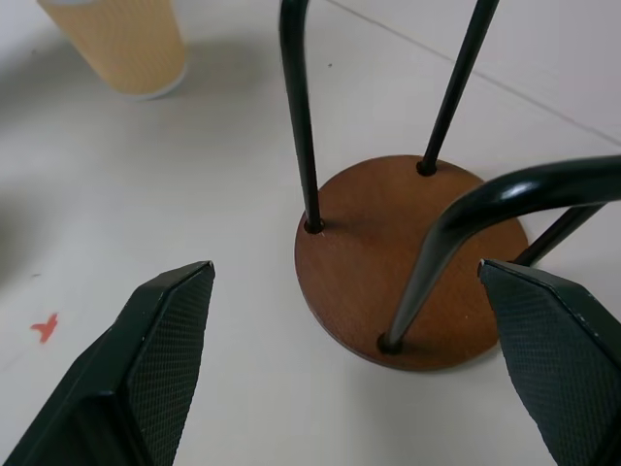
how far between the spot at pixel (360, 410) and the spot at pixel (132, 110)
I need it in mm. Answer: 226
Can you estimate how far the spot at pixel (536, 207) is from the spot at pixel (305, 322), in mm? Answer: 129
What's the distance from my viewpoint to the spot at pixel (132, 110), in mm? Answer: 250
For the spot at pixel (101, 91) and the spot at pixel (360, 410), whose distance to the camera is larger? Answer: spot at pixel (101, 91)
